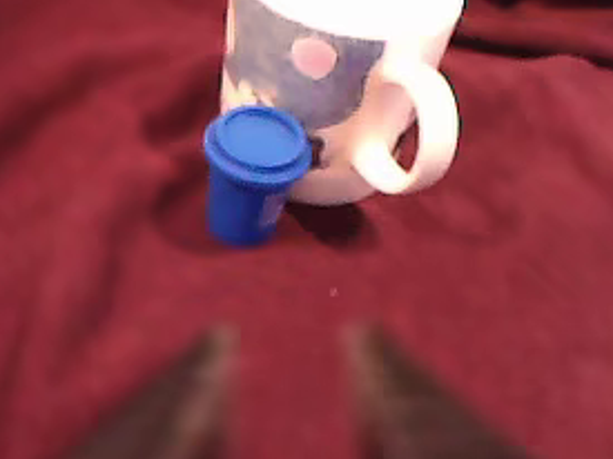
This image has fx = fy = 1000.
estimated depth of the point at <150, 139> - 37.9cm
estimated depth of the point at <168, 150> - 37.6cm
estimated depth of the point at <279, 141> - 33.6cm
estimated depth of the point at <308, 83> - 33.8cm
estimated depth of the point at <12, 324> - 30.5cm
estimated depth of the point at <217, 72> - 41.5cm
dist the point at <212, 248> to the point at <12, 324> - 7.5cm
